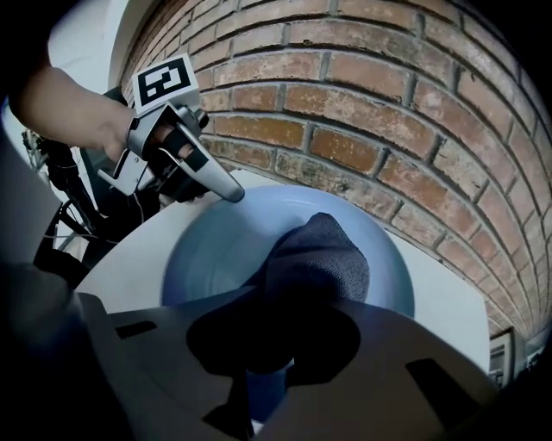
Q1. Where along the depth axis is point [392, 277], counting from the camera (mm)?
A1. roughly 116mm

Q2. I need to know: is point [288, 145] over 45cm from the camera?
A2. no

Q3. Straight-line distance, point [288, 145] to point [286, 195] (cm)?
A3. roughly 10.4cm

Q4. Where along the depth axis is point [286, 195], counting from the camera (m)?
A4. roughly 0.191m

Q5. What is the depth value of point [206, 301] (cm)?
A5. roughly 6.0cm

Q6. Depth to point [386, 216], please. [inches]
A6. roughly 7.6in

